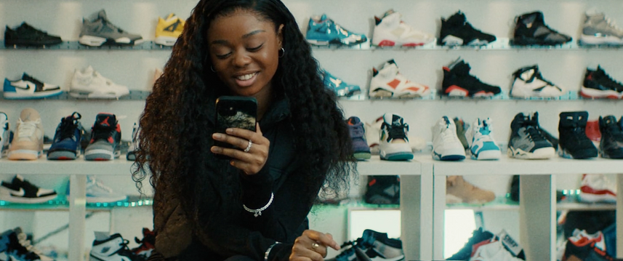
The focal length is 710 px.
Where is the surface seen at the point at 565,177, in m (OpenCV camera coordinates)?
(1.47, 0.27, 4.26)

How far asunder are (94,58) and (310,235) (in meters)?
2.97

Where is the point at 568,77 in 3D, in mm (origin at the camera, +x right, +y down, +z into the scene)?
(1534, -323, 4368)

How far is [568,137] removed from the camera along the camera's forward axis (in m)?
2.71

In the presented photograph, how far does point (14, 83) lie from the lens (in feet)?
12.6

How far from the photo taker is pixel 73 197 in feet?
8.09

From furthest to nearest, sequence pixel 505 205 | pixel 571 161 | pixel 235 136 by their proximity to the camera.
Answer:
1. pixel 505 205
2. pixel 571 161
3. pixel 235 136

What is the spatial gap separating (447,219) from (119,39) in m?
2.07

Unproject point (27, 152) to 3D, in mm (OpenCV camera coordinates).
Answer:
(-1023, 80, 2475)

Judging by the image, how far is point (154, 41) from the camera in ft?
13.0

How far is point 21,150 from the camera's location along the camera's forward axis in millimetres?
2471

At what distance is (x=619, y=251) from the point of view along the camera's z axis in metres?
2.82

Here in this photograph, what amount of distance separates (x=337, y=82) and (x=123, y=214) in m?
1.40

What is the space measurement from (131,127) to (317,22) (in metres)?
1.24

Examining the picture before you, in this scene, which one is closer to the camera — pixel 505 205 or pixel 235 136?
pixel 235 136

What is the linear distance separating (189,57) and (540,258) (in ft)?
5.44

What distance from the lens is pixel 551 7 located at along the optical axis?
4.34 m

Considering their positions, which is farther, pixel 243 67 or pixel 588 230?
pixel 588 230

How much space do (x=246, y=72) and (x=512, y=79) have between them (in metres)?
2.95

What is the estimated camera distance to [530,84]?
13.5ft

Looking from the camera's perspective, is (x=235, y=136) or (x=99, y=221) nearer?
(x=235, y=136)

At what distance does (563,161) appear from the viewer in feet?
8.52

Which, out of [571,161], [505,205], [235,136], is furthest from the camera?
[505,205]
